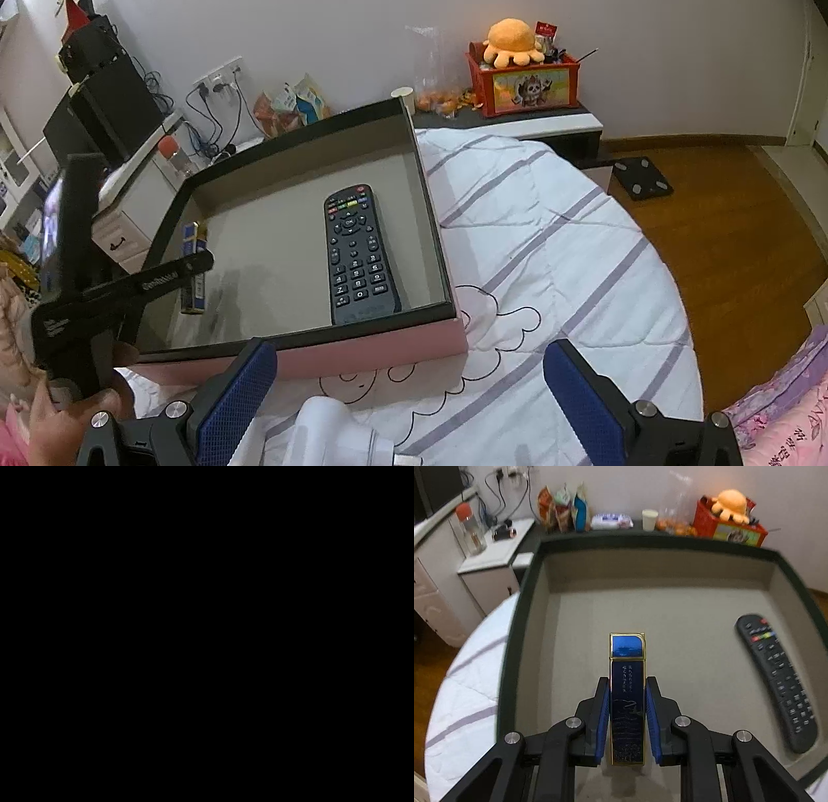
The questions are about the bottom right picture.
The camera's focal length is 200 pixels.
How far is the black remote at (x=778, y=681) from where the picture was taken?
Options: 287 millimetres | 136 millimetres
136 millimetres

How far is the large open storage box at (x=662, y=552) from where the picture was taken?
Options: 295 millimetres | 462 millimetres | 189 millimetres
189 millimetres

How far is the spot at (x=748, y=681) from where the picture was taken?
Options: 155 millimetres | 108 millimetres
155 millimetres

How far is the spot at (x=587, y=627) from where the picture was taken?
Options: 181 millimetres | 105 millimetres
181 millimetres

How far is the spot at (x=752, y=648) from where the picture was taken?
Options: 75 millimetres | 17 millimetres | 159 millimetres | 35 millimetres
159 millimetres

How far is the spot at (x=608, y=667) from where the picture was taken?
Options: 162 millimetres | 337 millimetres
162 millimetres

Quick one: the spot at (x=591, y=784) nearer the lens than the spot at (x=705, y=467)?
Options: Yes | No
Yes

